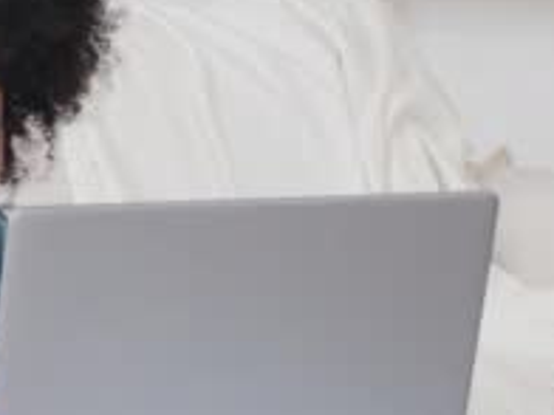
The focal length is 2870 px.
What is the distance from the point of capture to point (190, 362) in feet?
4.62

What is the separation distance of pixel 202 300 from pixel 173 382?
43 millimetres

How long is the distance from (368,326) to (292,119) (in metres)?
1.70

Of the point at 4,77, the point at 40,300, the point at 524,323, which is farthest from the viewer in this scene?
the point at 524,323

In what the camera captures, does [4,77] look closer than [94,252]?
No

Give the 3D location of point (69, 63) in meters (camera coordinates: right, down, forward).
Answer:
(-0.14, -0.09, 1.87)

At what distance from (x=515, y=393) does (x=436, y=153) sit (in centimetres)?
60

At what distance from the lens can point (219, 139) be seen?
10.1 feet

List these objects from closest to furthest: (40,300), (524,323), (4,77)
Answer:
(40,300) < (4,77) < (524,323)

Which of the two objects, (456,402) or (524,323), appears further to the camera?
(524,323)

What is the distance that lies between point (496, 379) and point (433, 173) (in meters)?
0.55

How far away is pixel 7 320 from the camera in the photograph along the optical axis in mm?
1347

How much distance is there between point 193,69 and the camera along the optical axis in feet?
10.3

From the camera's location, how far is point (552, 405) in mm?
2696

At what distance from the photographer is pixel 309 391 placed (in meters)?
1.46

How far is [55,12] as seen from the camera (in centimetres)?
179

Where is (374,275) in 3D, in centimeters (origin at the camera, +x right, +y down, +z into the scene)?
(5, 3, 146)

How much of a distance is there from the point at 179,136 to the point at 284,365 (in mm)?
1629

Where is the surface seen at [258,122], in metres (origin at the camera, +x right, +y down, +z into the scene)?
(-0.02, -0.09, 3.15)

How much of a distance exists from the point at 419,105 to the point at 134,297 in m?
1.92

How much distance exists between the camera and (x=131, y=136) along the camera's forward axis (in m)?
3.04

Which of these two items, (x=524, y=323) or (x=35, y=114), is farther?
(x=524, y=323)

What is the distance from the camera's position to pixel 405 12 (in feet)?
19.3
